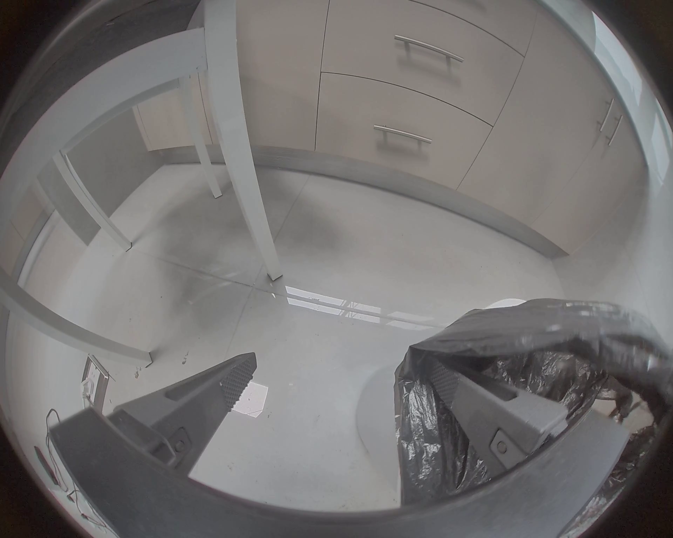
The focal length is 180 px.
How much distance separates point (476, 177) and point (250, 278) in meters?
0.673

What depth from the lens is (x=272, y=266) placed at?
0.332 metres

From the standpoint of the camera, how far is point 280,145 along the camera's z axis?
47.4cm

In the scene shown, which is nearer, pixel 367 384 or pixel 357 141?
pixel 367 384

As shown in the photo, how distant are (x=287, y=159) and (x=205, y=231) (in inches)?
14.25

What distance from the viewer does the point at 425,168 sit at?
0.453m

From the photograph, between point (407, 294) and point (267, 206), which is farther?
point (267, 206)

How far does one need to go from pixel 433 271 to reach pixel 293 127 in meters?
0.551

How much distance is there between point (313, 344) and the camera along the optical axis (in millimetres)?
316

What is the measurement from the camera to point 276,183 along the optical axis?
547mm

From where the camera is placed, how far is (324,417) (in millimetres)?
250

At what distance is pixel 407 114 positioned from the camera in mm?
343

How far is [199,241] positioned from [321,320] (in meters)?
0.369

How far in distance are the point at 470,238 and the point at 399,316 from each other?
0.429 m

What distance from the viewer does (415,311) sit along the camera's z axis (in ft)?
1.225

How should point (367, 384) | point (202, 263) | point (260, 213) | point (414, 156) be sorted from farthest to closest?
point (414, 156) > point (202, 263) > point (367, 384) > point (260, 213)

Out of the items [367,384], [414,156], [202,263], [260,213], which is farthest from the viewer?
[414,156]

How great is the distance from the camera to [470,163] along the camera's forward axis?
39.4 centimetres

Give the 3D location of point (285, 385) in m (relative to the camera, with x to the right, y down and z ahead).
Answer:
(-0.086, 0.197, 0.272)

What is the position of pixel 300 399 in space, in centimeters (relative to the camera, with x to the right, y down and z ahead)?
(-5.9, 21.7, 26.3)

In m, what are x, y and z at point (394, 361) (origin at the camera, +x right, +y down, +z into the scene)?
(0.111, 0.175, 0.314)

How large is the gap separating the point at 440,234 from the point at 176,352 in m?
0.738

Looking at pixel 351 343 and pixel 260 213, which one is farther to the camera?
pixel 351 343
